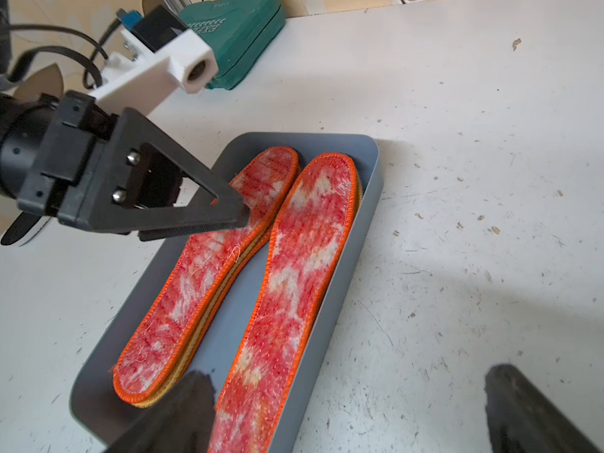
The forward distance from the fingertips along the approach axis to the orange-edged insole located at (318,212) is 19.0 cm.
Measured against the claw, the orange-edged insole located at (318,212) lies left.
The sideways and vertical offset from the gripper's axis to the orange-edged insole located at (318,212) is 2.4 cm to the left and 4.8 cm down.
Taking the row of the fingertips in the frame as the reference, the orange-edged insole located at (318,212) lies above it.
